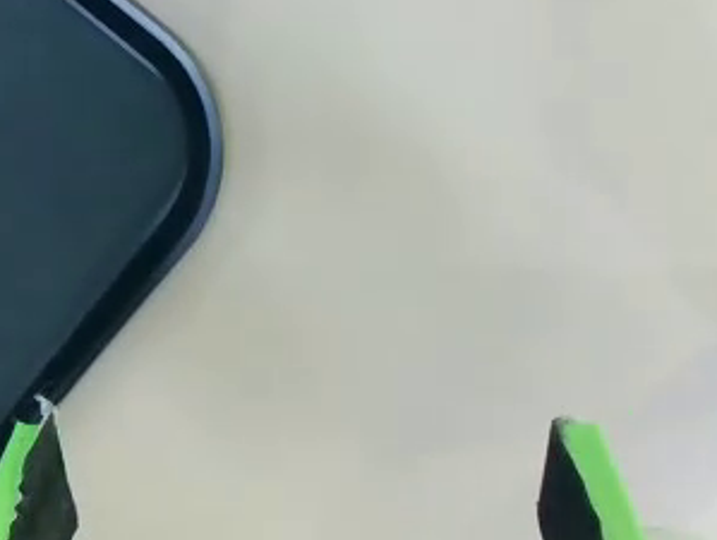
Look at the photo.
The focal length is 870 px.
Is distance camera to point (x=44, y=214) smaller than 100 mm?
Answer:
no
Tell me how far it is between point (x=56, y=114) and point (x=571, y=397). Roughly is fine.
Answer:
248 mm
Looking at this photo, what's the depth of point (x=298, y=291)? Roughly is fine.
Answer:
348 mm
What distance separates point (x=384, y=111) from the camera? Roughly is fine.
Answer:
335 mm
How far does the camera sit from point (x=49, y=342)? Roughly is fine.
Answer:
338 mm
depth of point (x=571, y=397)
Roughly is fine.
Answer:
377 mm
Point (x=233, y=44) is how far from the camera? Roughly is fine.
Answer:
321 mm
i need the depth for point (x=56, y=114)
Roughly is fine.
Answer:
316 mm
